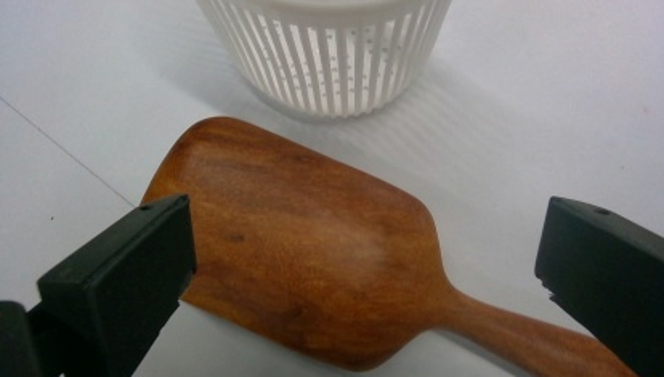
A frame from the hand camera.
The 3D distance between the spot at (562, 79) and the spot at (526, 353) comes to 15.4 cm.
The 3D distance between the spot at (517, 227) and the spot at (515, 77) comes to 8.9 cm.
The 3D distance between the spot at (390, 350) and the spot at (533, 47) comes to 19.3 cm.
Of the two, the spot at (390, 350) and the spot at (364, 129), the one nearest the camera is the spot at (390, 350).
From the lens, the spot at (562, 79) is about 20.3 cm away.
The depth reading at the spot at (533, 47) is 21.0 cm.
